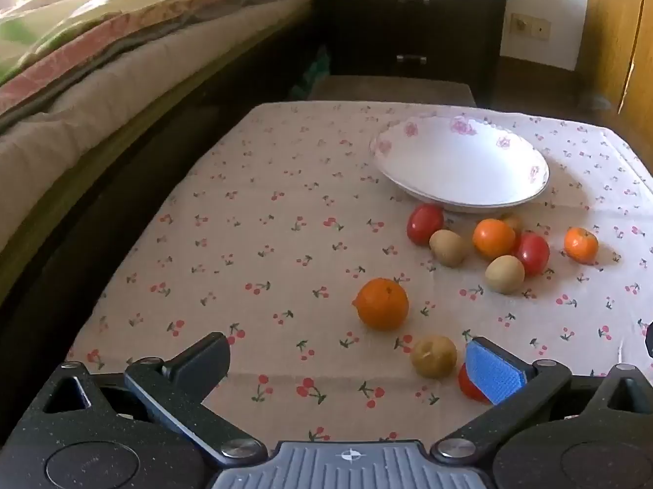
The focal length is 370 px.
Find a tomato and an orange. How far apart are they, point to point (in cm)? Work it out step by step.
Tomato: at (426, 218), depth ≈ 29.0 cm
Orange: at (382, 303), depth ≈ 22.9 cm
Difference in the image plane ≈ 7.2 cm
Depth difference = 29.0 - 22.9 = 6.1 cm
Total distance = √(difference in the image plane² + depth difference²) = √(7.2² + 6.1²) = 9.4 cm
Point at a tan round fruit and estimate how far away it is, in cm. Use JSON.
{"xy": [434, 356], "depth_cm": 20.5}
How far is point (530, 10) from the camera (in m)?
1.10
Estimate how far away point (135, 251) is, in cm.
29.3
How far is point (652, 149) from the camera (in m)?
0.77
